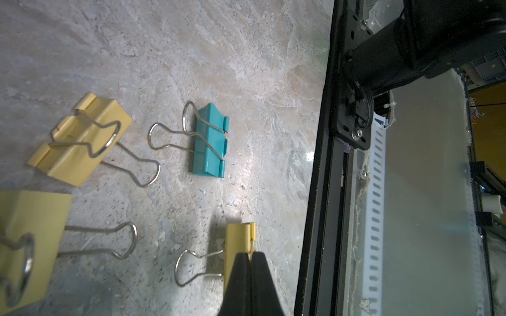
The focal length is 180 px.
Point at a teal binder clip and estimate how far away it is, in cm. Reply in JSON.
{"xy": [209, 152], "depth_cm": 13.0}
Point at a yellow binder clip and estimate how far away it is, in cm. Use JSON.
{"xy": [87, 133], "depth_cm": 9.9}
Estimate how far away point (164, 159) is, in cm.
13.4
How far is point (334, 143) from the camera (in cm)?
22.3
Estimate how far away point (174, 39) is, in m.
0.151
